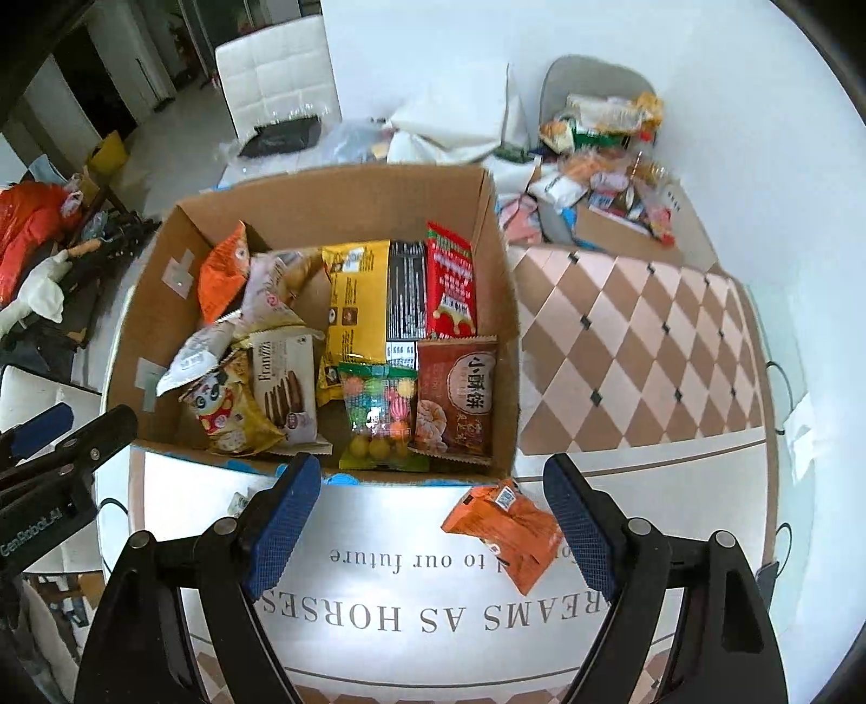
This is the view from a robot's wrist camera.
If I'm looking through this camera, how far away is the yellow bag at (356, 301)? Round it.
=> 28 centimeters
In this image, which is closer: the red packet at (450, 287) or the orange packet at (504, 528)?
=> The orange packet
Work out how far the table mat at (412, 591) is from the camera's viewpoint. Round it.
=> 25 centimeters
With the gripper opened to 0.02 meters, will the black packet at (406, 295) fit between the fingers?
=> No
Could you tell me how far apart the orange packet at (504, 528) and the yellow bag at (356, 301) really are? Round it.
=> 23 centimeters
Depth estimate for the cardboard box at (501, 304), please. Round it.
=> 23 centimeters
